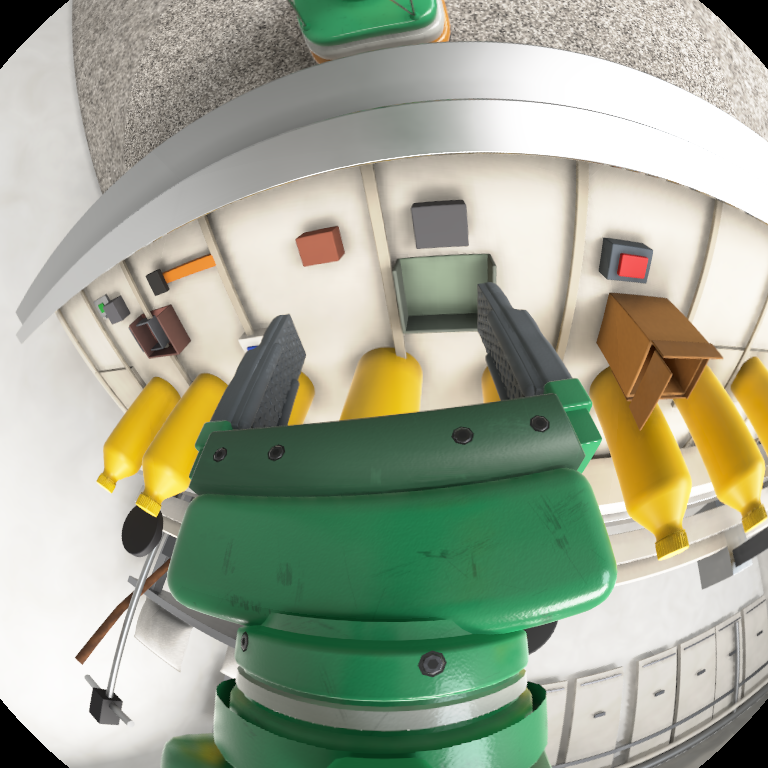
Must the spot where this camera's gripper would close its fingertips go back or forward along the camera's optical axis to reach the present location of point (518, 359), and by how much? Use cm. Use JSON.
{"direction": "back", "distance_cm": 5.9}

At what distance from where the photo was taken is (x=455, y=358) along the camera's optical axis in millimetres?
455

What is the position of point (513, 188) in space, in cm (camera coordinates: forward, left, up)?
(27.0, -14.8, 22.4)

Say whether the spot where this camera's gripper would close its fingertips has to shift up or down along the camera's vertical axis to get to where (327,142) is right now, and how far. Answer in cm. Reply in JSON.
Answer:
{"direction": "up", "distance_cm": 12.8}

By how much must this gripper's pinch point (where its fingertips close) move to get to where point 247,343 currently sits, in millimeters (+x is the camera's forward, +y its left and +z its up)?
(312, 229, 35)

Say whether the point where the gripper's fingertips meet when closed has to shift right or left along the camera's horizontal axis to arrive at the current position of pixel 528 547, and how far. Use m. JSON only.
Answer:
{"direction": "right", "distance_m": 0.023}

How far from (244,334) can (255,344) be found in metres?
0.033

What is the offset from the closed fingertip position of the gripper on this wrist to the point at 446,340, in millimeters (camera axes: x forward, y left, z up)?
(285, -92, 32)

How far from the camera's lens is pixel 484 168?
261 millimetres

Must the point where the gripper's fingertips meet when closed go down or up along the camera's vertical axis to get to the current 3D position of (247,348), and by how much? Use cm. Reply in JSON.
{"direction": "up", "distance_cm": 2.7}

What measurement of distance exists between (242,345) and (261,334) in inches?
1.87

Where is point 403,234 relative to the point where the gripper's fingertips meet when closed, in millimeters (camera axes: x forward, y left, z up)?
(185, -23, 150)

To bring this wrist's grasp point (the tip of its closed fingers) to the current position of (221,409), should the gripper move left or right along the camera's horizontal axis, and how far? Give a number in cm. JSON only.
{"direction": "left", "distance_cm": 6.0}

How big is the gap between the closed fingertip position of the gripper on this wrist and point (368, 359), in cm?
30.2

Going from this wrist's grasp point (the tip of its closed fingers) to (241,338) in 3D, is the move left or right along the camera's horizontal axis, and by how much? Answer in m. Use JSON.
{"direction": "left", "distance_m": 0.240}

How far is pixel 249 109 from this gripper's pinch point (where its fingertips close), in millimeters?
228

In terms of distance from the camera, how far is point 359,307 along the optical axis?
41.9cm

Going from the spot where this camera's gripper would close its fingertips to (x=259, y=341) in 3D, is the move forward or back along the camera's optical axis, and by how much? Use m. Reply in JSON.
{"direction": "forward", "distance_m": 0.305}

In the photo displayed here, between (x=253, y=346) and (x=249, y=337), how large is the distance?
16 millimetres

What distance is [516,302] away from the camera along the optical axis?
1.218ft
